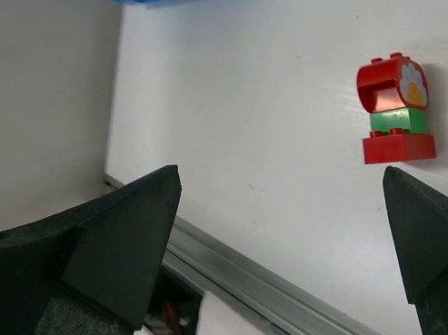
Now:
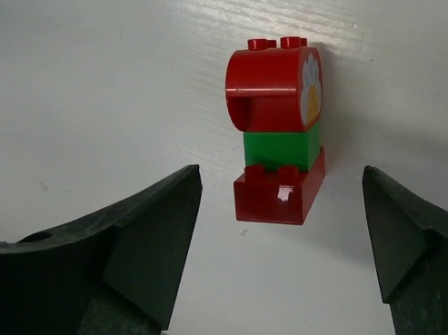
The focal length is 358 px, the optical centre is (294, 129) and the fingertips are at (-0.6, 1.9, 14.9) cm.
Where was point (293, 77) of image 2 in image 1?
[394, 71]
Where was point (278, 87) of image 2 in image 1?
[386, 78]
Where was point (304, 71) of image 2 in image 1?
[404, 69]
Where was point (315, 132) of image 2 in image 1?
[421, 116]
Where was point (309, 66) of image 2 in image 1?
[409, 70]
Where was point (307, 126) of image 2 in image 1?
[409, 104]
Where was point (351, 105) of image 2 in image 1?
out of view
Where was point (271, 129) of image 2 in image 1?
[386, 108]
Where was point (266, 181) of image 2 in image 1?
[382, 136]
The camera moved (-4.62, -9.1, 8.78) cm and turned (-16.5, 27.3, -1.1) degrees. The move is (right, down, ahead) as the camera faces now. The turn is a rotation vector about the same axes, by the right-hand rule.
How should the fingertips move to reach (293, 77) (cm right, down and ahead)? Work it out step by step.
Same point in image 1: (394, 71)
Lens distortion: small
Without the rotation = (394, 71) rotated by (16.5, -27.3, 1.1) degrees = (222, -43)
Shift in y = -43 − 77 = -120 px
Pixels from centre = -43 − 129 = -172 px
Depth = (focal length × move down − pixels from centre × move ahead) / shift = (358 × (-9.1) − (-172) × 8.78) / (-120) = (-3257.8 − (-1510.16)) / (-120) = -1747.64 / (-120) = 14.6 cm
Right of the camera = (x − centre x) × depth / focal length = (293 − 294) × 14.6 / 358 = 0.0 cm
Down from the camera = (y − centre y) × depth / focal length = (77 − 129) × 14.6 / 358 = -2.1 cm
From the fingertips = (right, down, depth) − fingertips = (0.0, -2.1, 14.6) − (-0.6, 1.9, 14.9) = (0.6, -4.0, -0.3) cm
Would the fingertips close on that exact spot? no
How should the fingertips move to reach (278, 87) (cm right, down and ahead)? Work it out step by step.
Same point in image 1: (386, 78)
Lens distortion: small
Without the rotation = (386, 78) rotated by (16.5, -27.3, 1.1) degrees = (213, -36)
Shift in y = -36 − 87 = -123 px
Pixels from centre = -36 − 129 = -165 px
Depth = (focal length × move down − pixels from centre × move ahead) / shift = (358 × (-9.1) − (-165) × 8.78) / (-123) = (-3257.8 − (-1448.7)) / (-123) = -1809.1 / (-123) = 14.7 cm
Right of the camera = (x − centre x) × depth / focal length = (278 − 294) × 14.7 / 358 = -0.7 cm
Down from the camera = (y − centre y) × depth / focal length = (87 − 129) × 14.7 / 358 = -1.7 cm
From the fingertips = (right, down, depth) − fingertips = (-0.7, -1.7, 14.7) − (-0.6, 1.9, 14.9) = (-0.1, -3.6, -0.2) cm
Would the fingertips close on that exact spot? no
